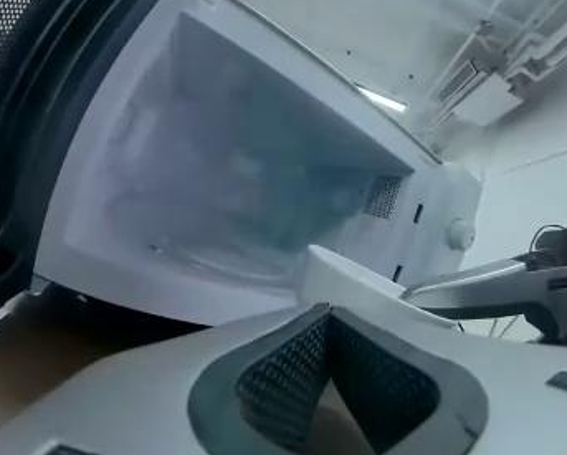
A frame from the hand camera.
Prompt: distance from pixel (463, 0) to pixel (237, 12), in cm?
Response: Around 291.3 cm

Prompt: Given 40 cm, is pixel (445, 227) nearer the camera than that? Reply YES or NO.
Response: YES

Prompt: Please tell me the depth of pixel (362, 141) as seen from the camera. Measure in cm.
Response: Around 23.5 cm

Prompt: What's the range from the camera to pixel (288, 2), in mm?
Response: Around 2521 mm

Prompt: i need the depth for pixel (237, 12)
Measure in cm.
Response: Around 14.4 cm

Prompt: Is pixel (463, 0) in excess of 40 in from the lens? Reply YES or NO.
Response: YES

